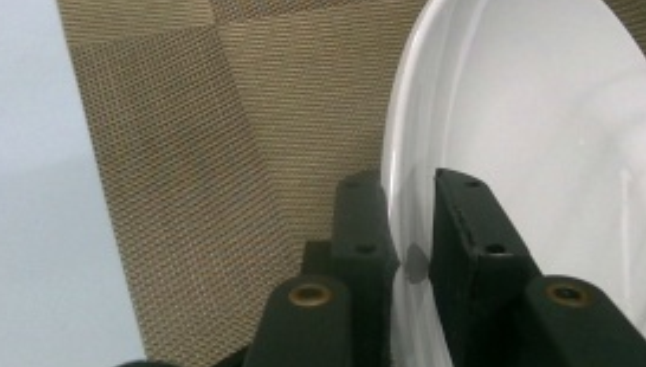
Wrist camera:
> Tell me the distance from the camera to pixel column 235, row 245. Answer in meters. Format: JSON
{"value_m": 0.18}
> What's the distance from my viewpoint to pixel column 252, row 119? Answer in meters. Format: JSON
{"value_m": 0.20}
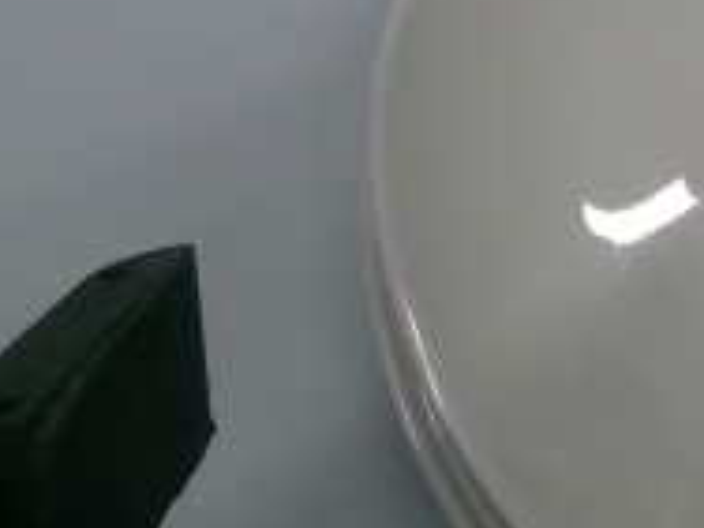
> Tell me the distance from the camera to pixel column 488, row 327. Answer in meters. Format: JSON
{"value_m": 0.13}
> What's the distance from my viewpoint to pixel column 702, row 80? Answer in meters. Format: JSON
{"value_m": 0.16}
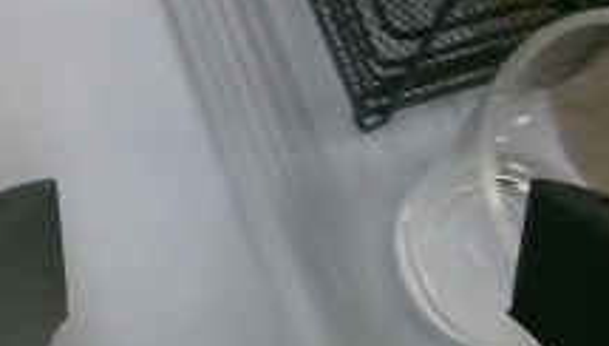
> Tell me the distance from the camera to pixel column 128, row 338. Answer in meters. Format: JSON
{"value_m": 0.19}
> What's the distance from my viewpoint to pixel column 596, row 66? Answer in meters. Format: JSON
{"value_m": 0.18}
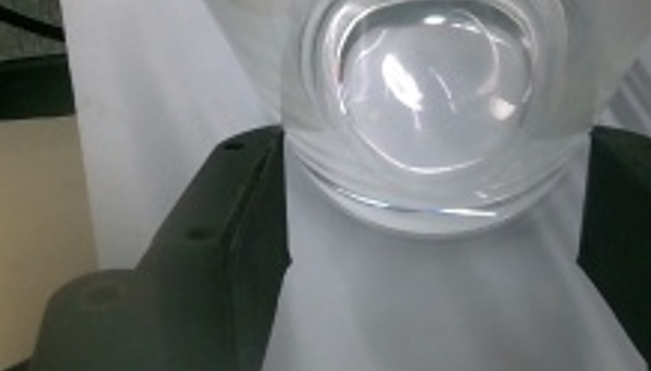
> Tell me the distance from the camera to pixel column 70, row 330. Answer in meters. Format: JSON
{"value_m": 0.07}
> What's the distance from my viewpoint to pixel column 94, row 306? Answer in meters. Format: JSON
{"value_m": 0.07}
